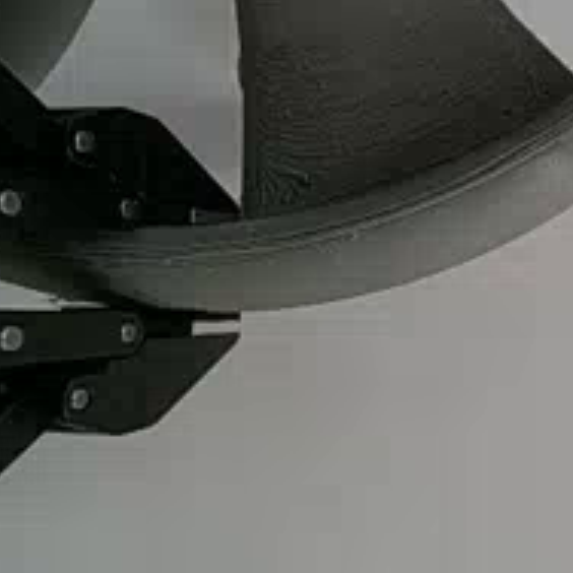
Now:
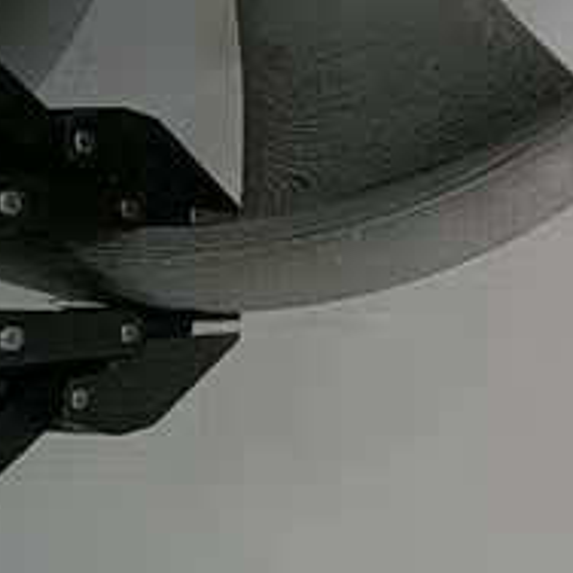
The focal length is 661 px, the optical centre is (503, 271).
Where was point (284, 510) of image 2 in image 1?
[251, 509]
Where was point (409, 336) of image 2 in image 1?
[351, 380]
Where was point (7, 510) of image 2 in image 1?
[30, 508]
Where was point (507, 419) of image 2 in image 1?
[421, 442]
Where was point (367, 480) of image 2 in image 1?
[315, 486]
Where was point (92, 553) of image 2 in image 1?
[98, 541]
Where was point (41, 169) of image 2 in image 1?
on the gripper
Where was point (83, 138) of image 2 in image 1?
on the gripper
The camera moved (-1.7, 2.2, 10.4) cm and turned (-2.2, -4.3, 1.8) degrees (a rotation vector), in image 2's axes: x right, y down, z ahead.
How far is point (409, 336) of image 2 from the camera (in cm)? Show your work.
Same point in image 1: (351, 380)
Lens distortion: small
With the camera's turn undone = (351, 380) rotated by (2.2, 4.3, -1.8) degrees = (406, 357)
Parallax in y = 357 - 336 = 21 px
Pixels from centre = 357 - 271 = 86 px
Depth = (focal length * move down - pixels from centre * move ahead) / parallax = (661 * 2.2 - 86 * 10.4) / 21 = (1454.2 - 894.4) / 21 = 559.8 / 21 = 26.7 cm
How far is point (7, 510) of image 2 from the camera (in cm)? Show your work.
Same point in image 1: (30, 508)
Lens distortion: too large to triangulate
Depth by eye: about 27.7 cm
